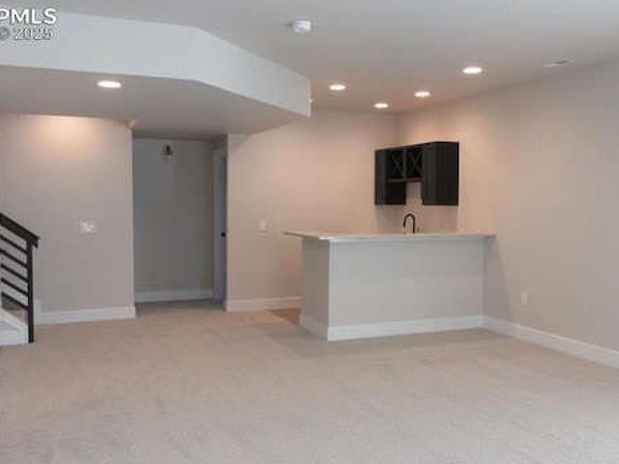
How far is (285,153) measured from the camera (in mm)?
7695

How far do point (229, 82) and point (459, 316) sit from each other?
3.59 m

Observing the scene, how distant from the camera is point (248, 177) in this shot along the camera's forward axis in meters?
7.54

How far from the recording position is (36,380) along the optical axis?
15.2 ft

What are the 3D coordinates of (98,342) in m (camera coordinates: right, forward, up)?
(-2.00, 5.80, -1.05)

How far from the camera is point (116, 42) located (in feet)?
13.2

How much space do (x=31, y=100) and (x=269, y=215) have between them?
129 inches

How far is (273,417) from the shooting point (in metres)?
3.82

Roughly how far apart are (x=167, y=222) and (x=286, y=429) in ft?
17.2

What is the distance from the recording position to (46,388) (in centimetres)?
444

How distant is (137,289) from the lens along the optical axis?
8253 mm

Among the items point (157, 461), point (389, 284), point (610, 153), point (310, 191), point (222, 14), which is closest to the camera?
point (157, 461)

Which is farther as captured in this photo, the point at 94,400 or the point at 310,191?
the point at 310,191

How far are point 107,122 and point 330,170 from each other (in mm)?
2789

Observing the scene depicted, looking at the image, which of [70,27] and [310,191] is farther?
[310,191]

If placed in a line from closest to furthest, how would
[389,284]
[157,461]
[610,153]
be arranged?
[157,461] → [610,153] → [389,284]

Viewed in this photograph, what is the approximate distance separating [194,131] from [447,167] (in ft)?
9.88

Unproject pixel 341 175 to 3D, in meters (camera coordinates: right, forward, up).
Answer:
(0.42, 7.98, 0.74)

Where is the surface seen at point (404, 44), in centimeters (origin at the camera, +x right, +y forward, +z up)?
(71, 457, 141)

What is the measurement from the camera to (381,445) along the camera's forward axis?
3.38m

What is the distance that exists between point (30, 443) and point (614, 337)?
14.6 feet

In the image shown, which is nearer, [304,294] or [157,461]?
[157,461]

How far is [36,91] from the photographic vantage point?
4.64 metres
